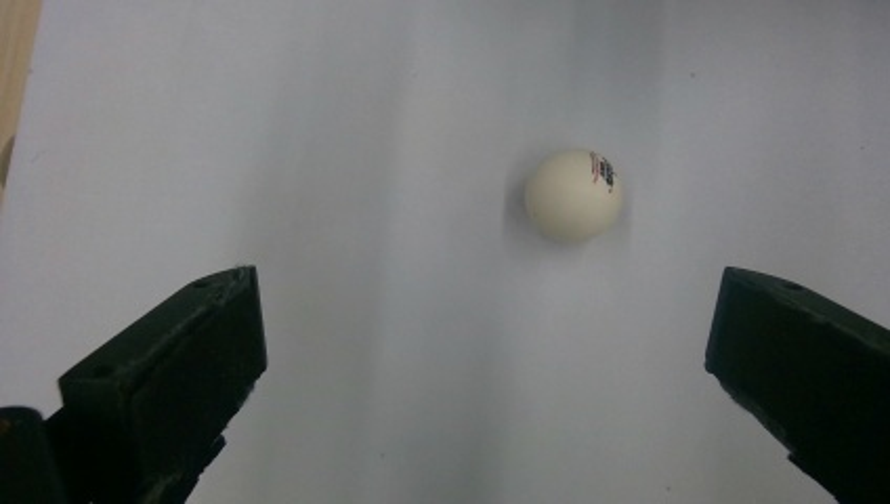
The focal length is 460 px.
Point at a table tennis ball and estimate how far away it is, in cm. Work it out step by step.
Location: (574, 187)
Edges: (530, 217), (616, 174)
Span in the image = √((616 - 530)² + (217 - 174)²) = 96 px
Physical span ≈ 3.8 cm
Distance from the camera = focal length × physical span / span in the image = 460 × 3.8 / 96 = 18.2 cm
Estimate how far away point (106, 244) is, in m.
0.26
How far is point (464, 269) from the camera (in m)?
0.22
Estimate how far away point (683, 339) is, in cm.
20.4
